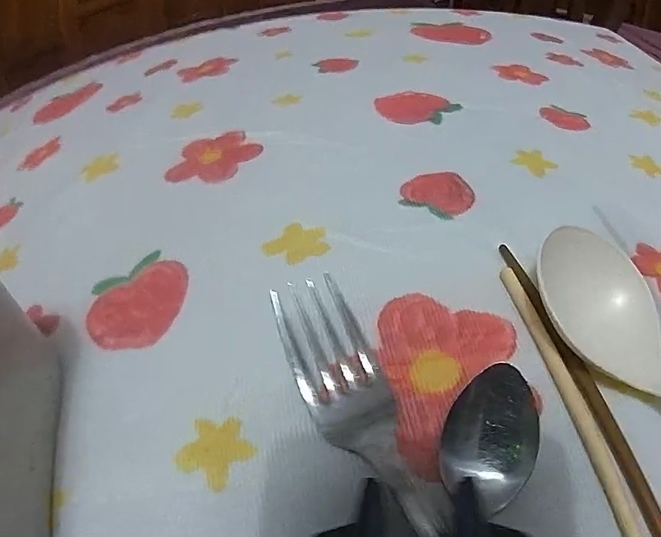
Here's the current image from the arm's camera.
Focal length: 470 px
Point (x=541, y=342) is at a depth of 5.9 inches.
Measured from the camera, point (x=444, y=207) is 8.1 inches away.
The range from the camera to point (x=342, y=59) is 14.0 inches.
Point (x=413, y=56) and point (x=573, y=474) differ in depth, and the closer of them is point (x=573, y=474).
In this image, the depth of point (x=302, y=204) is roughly 8.5 inches.
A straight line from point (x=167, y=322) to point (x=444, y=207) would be 5.1 inches long.
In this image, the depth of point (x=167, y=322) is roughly 6.9 inches.
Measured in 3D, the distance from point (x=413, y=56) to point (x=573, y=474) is 13.4 inches.
